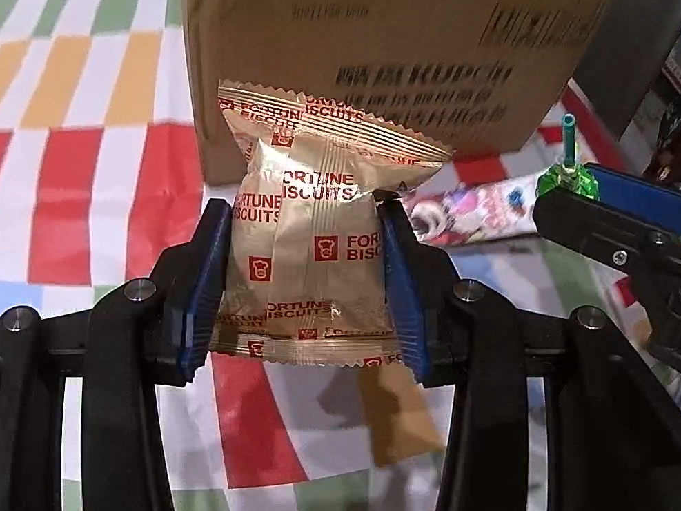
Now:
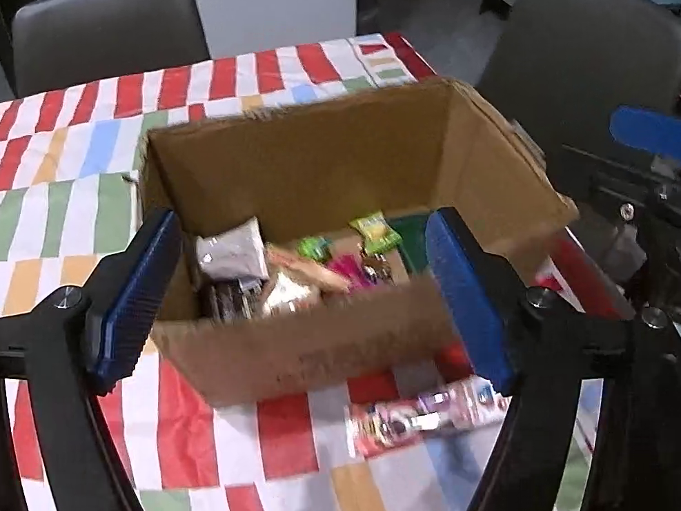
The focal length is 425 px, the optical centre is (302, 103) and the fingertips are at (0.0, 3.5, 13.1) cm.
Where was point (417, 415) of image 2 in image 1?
[445, 213]
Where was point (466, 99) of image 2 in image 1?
out of view
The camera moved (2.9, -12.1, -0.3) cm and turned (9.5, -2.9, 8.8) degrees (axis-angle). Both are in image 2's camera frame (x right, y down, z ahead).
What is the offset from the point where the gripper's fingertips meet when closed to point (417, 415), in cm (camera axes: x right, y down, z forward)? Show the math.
Same point in image 1: (445, 213)
Lens distortion: too large to triangulate
Depth by eye ≈ 21.9 cm
Right of the camera ≈ 7.6 cm
Down from the camera ≈ 20.7 cm
From the fingertips = (right, down, depth) - fingertips = (7.6, 20.7, 21.9) - (0.0, 3.5, 13.1) = (7.6, 17.2, 8.8) cm
Would closing now pinch that exact spot? no
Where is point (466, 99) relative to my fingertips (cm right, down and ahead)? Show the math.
Same point in image 1: out of view, so can't triangulate
Depth by eye ≈ 29.2 cm
Right of the camera ≈ 11.8 cm
Down from the camera ≈ -0.3 cm
From the fingertips = (right, down, depth) - fingertips = (11.8, -0.3, 29.2) - (0.0, 3.5, 13.1) = (11.8, -3.8, 16.1) cm
Would closing now pinch that exact spot? no
